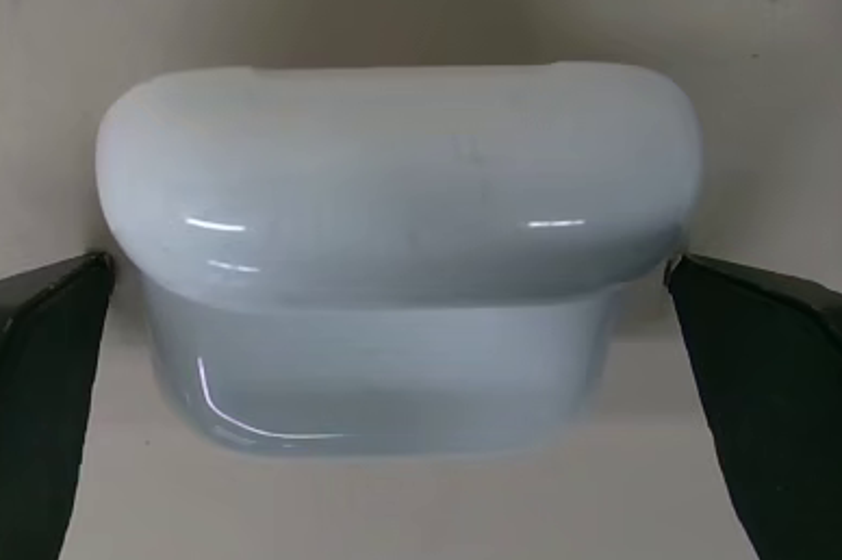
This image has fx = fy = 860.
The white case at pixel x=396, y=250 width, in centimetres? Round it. Roughly 5 cm.
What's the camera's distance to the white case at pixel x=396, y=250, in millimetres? Roughly 74 mm.
